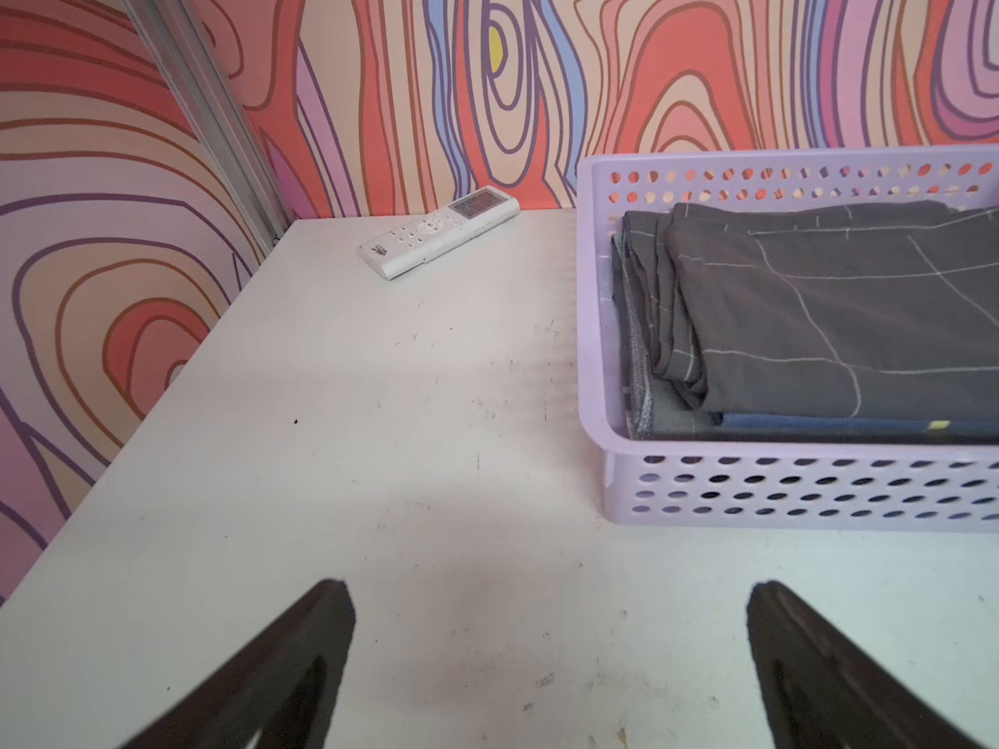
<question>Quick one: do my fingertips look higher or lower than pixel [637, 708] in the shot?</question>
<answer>higher</answer>
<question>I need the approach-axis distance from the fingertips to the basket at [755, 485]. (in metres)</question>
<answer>0.077 m</answer>
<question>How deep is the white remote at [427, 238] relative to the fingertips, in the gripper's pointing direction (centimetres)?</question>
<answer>33.5 cm</answer>
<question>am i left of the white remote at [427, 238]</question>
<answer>no</answer>
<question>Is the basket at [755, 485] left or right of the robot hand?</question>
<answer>right</answer>
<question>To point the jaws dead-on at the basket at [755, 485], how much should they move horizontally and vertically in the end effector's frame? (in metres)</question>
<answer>right by 0.090 m; down by 0.035 m</answer>
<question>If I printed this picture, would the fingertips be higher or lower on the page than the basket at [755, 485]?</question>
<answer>lower</answer>
